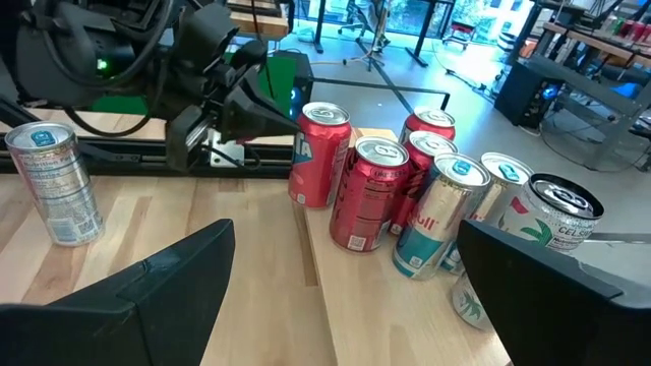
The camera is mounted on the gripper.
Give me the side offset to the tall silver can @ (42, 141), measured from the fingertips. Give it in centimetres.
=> 27.6 centimetres to the left, approximately.
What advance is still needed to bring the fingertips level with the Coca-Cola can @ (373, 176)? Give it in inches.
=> The Coca-Cola can @ (373, 176) is 7.8 inches ahead.
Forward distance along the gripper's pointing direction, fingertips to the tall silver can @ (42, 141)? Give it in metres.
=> Estimated 0.204 metres.
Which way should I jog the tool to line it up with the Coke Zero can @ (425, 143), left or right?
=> Going by the photo, right.
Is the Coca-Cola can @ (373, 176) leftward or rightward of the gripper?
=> Right!
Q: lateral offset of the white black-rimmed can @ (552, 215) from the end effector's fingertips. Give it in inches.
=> 6.1 inches to the right or so.
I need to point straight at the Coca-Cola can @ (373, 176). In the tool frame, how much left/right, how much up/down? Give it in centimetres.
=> It's 3.7 centimetres to the right and 5.1 centimetres down in the gripper's frame.
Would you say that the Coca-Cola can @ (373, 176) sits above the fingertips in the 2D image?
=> Yes.
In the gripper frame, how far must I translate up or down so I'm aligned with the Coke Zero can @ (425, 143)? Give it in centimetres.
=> For the arm to point straight at the Coke Zero can @ (425, 143), its up/down shift in the end effector's frame is 3.2 centimetres down.
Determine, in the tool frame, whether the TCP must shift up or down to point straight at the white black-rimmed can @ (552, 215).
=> The gripper should go down.
